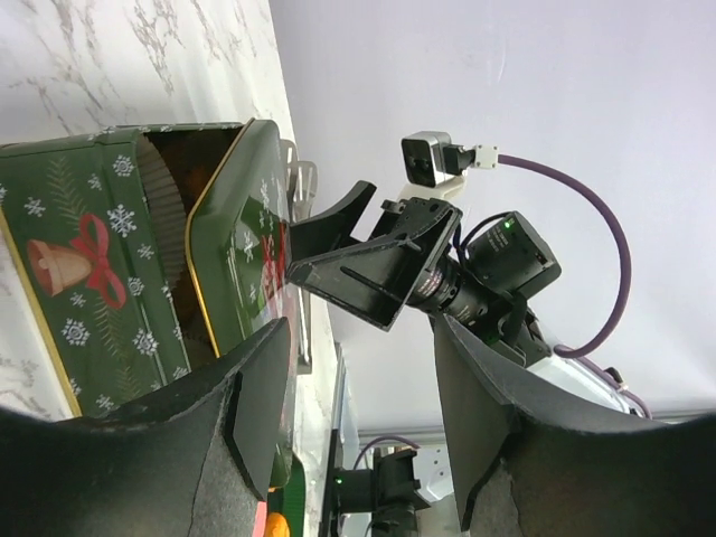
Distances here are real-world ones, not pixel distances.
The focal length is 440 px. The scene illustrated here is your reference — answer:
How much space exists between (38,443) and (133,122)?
247 mm

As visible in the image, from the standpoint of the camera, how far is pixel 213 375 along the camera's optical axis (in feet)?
0.299

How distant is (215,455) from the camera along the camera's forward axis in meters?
0.074

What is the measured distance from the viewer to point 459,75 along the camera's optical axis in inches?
25.89

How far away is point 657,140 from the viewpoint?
0.683 metres

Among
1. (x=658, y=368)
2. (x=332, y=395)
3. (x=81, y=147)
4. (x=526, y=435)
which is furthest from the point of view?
(x=658, y=368)

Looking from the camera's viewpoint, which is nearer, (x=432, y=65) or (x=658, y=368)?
(x=432, y=65)

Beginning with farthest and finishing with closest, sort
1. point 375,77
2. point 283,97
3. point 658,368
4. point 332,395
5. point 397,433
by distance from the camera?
point 397,433 → point 658,368 → point 332,395 → point 375,77 → point 283,97

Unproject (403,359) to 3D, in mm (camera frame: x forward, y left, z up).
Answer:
(948, -84, -193)

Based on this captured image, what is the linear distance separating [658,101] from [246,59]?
604 millimetres

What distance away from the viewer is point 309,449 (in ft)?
1.929

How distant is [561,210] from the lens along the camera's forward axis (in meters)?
0.753

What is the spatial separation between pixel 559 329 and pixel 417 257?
675 mm

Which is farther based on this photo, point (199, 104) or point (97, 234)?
point (199, 104)

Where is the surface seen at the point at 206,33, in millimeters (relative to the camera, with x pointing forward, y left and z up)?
(357, 130, 195)

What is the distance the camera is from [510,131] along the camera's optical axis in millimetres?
694

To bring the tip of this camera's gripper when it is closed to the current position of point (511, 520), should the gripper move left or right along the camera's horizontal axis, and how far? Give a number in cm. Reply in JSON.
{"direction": "right", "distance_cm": 2.7}

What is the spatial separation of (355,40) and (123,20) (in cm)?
45.8

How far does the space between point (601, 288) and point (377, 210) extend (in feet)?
1.459

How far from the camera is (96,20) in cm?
21.8

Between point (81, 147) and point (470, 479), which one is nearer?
point (470, 479)

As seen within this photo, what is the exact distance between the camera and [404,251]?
0.309 m

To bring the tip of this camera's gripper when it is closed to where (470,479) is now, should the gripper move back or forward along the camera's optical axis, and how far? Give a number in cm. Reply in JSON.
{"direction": "back", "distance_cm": 5.2}

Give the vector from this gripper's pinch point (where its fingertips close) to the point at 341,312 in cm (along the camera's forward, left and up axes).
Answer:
(74.2, 4.4, -6.7)

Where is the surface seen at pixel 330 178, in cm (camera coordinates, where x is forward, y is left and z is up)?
(73.9, 5.7, 15.5)

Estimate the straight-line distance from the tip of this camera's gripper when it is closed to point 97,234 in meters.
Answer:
0.098

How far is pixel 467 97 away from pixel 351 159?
20.4 centimetres
